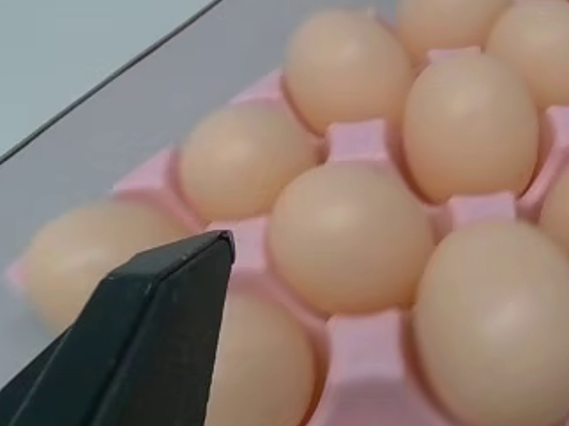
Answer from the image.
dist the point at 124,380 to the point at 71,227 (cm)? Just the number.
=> 11.6
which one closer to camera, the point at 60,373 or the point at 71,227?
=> point at 60,373
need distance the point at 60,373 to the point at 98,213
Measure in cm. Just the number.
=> 11.6
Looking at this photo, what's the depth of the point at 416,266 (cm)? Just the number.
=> 16.7
